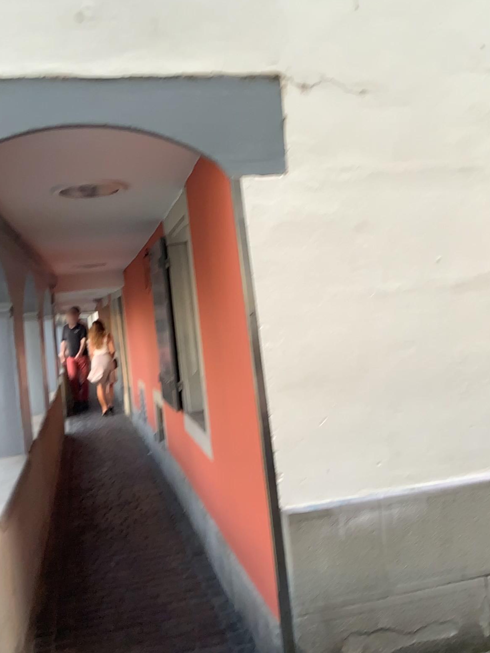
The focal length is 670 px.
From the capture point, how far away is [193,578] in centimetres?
381

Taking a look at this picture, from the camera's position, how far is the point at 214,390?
3.07 meters

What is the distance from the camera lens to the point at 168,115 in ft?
8.15

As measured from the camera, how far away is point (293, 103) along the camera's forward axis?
2.57m

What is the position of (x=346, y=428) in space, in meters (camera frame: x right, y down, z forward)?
(0.39, 0.39, 2.59)

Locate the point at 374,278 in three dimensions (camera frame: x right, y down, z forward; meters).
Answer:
(0.51, -0.19, 2.64)

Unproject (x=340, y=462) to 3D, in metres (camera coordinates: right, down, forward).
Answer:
(0.37, 0.52, 2.58)

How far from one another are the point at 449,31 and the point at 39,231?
284cm

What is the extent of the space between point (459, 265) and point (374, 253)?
1.23ft

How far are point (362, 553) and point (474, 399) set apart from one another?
766 mm

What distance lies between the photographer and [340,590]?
2.55 metres

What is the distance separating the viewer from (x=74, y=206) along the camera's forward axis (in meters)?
3.89

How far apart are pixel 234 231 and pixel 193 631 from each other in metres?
1.89

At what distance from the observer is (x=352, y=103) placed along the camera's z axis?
261 cm

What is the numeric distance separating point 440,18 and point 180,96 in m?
1.12

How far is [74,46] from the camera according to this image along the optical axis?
239 cm

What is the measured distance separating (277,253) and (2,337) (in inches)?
98.3

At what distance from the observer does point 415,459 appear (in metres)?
2.66
